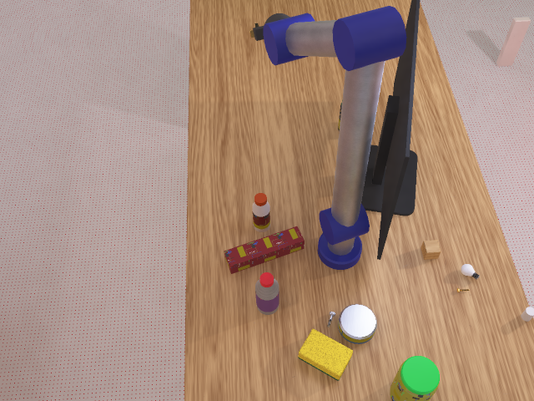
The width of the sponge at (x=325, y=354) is 0.10 meters.
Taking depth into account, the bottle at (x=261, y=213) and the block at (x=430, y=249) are 0.42 meters apart.
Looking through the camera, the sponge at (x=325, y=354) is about 1.24 meters away.
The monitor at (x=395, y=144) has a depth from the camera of 1.27 meters.
